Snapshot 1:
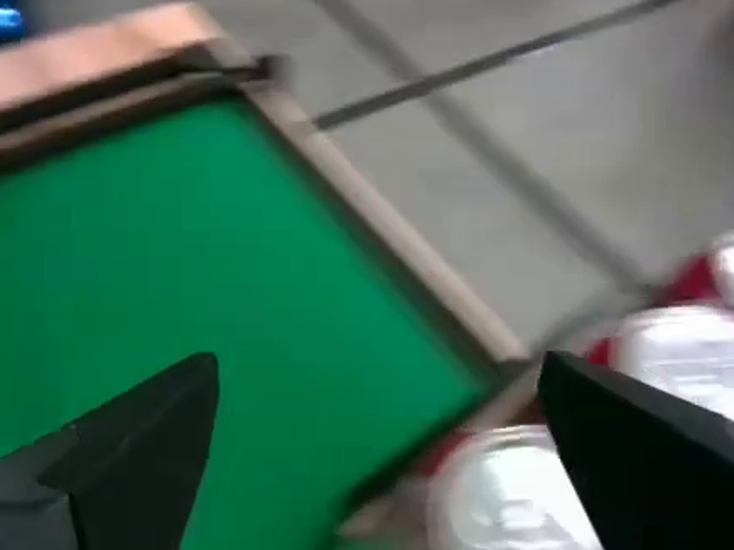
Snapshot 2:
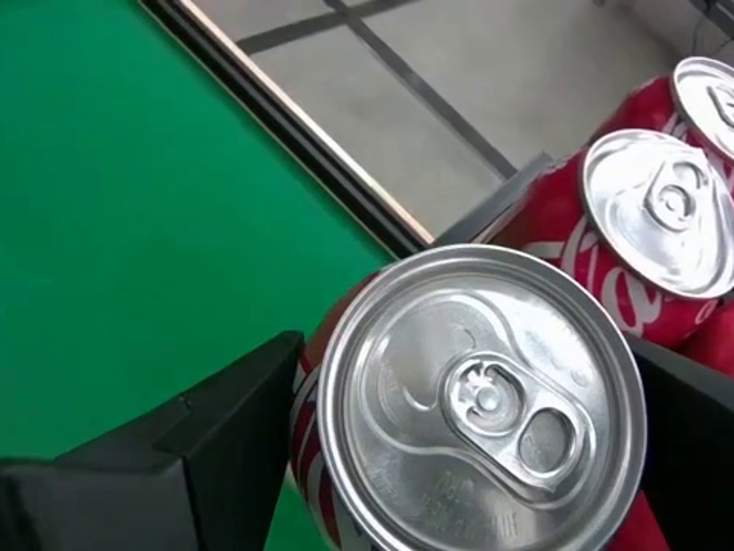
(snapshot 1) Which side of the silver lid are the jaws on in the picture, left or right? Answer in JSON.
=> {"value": "left"}
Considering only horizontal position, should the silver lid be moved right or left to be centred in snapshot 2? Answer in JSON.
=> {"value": "left"}
